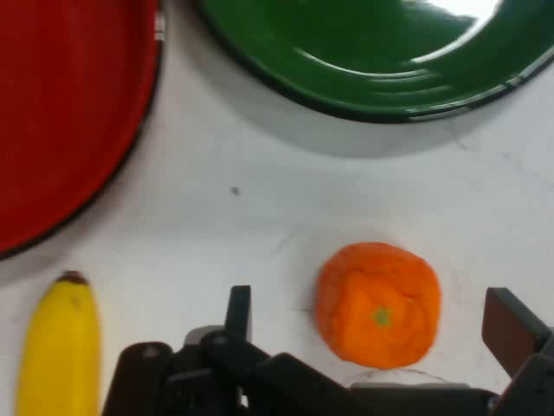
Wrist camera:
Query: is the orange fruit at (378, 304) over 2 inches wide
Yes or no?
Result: yes
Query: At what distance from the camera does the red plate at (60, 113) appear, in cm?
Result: Looks like 28.9 centimeters.
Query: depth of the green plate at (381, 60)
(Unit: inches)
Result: The green plate at (381, 60) sits about 11.2 inches away.
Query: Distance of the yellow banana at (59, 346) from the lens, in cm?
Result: 25.5 centimeters from the camera.
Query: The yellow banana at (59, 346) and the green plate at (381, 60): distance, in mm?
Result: About 220 millimeters apart.
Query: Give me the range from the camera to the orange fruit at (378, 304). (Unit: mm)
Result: Roughly 237 millimeters from the viewpoint.
